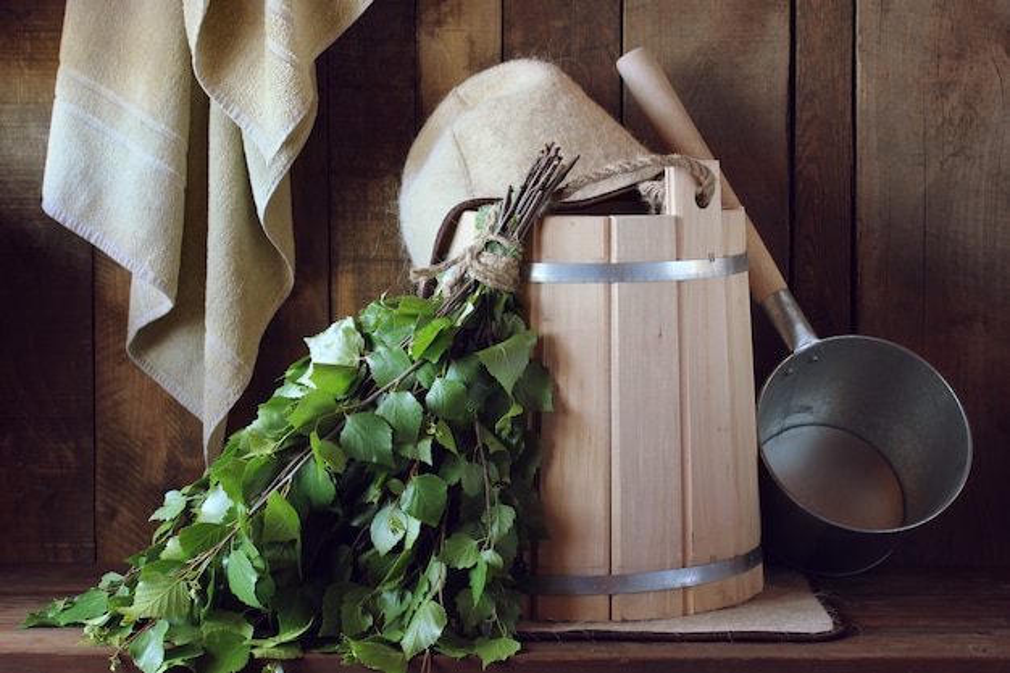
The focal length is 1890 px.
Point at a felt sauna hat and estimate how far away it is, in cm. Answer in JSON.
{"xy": [507, 147], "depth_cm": 134.9}
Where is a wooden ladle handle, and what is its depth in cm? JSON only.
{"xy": [692, 146], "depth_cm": 139.4}
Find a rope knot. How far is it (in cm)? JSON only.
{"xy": [479, 263], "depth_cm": 124.4}
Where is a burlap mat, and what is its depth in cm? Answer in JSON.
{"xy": [718, 625], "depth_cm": 126.5}
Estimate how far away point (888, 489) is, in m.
1.435
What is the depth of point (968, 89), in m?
1.477
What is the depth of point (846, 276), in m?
1.494
